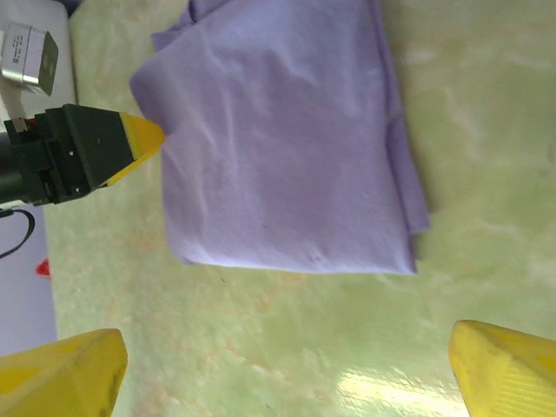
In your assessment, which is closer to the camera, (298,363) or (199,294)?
(298,363)

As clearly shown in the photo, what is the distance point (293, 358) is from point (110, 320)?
32.4cm

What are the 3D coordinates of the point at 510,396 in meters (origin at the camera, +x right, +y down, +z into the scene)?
(0.048, 0.040, 0.071)

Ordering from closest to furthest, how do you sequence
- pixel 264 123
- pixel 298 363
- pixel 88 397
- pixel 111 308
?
pixel 88 397
pixel 264 123
pixel 298 363
pixel 111 308

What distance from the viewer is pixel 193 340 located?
0.340 m

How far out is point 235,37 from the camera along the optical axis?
0.222m

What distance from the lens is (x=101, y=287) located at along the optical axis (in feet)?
1.567

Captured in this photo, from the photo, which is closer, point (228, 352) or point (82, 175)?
point (82, 175)

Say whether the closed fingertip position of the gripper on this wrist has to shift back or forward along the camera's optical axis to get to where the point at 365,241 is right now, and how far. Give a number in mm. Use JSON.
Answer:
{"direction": "forward", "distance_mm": 102}

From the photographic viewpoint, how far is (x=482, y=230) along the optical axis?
171 mm

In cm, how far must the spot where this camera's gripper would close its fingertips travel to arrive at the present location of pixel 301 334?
16.8

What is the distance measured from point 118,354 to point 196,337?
0.263 m

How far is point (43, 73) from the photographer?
25.4cm

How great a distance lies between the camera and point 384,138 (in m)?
0.192

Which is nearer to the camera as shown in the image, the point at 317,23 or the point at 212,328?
the point at 317,23

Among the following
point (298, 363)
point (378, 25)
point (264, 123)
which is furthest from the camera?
point (298, 363)

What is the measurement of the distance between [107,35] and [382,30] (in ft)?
1.232

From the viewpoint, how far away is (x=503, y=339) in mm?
78

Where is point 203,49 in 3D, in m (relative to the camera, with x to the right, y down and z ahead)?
(-0.055, -0.114, 0.240)

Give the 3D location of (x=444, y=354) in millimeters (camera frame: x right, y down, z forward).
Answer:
(91, 81, 186)

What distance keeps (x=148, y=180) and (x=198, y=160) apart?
0.446 ft

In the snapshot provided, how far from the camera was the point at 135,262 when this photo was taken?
408mm

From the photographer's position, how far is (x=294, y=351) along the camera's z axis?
0.256 meters

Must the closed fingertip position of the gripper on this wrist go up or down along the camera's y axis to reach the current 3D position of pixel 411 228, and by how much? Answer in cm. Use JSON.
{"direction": "up", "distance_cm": 2.6}

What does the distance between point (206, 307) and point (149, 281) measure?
0.104 meters

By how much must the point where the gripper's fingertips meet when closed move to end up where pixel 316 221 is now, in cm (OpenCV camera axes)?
(2.1, -2.8, 11.8)

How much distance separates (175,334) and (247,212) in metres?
0.201
